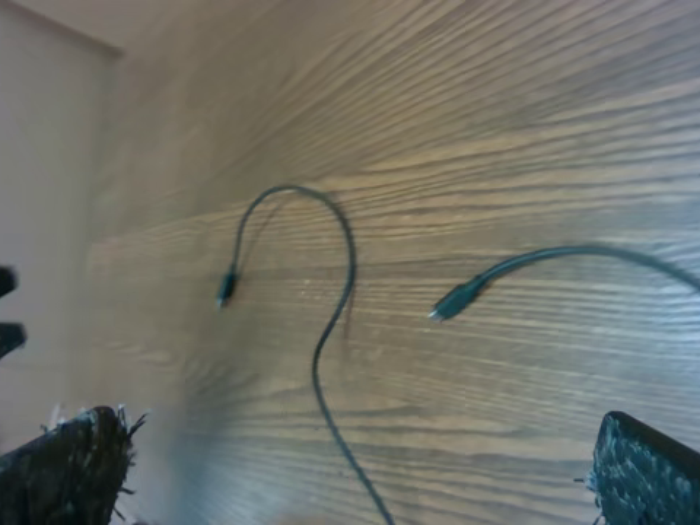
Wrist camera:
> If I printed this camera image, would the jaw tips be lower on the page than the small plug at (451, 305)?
yes
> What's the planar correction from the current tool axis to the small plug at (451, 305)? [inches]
right: 1.8 in / down: 2.6 in
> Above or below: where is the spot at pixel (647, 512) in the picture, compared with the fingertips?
below
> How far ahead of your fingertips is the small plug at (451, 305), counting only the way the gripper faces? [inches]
6.5 in
